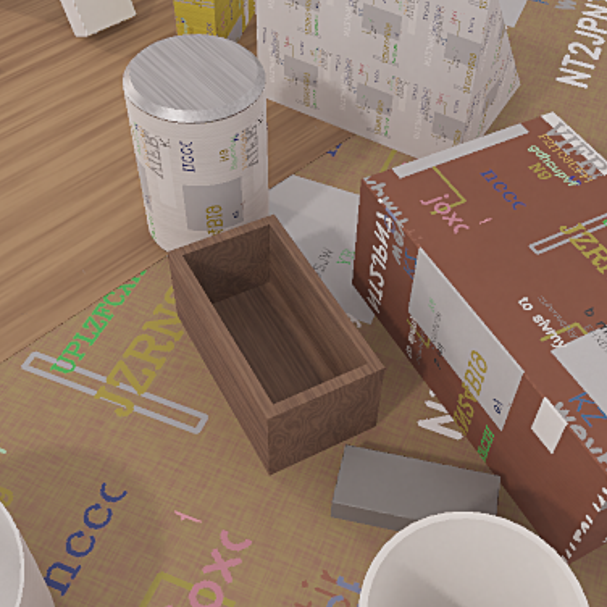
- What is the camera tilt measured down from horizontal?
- around 50°
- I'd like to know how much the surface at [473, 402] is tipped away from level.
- around 90°
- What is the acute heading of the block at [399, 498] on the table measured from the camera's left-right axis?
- around 13°
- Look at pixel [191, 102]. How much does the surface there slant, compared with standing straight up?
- around 89°
